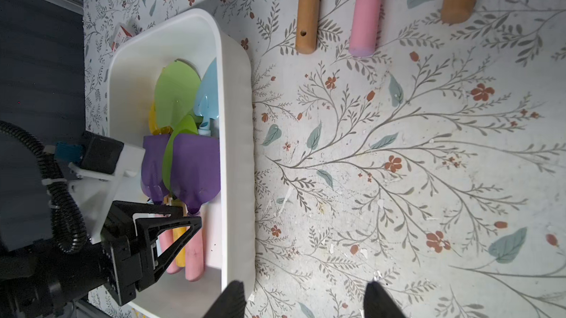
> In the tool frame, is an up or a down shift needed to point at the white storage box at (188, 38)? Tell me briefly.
Go up.
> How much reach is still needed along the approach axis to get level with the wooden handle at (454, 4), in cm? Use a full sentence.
The axial distance from the jaws to the wooden handle at (454, 4) is 16.0 centimeters.
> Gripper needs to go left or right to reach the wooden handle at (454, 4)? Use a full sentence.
The wooden handle at (454, 4) is positioned to the gripper's right.
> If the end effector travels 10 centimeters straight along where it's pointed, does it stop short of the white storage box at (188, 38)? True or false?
True.
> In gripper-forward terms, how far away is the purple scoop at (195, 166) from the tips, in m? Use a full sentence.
Measured along the approach axis, the fingertips are short of the purple scoop at (195, 166) by 0.213 meters.
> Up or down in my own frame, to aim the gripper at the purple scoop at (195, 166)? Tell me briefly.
You'd move down.
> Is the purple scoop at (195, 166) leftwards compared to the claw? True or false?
True.
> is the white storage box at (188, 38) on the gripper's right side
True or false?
False.
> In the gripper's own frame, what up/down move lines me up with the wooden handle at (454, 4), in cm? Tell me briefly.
Move the gripper 10.7 centimeters up.
